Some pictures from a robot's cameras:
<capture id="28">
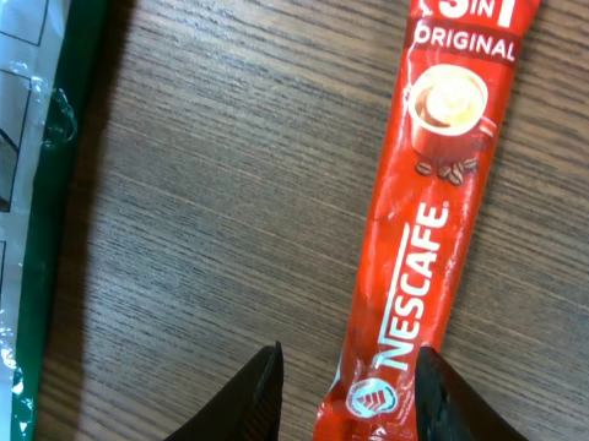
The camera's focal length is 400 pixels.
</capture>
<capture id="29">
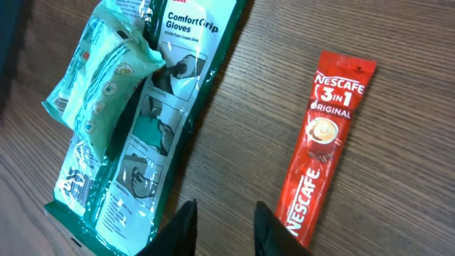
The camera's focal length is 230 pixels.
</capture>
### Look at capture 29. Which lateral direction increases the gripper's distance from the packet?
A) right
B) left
B

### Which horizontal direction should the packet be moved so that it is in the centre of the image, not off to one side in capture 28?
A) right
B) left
B

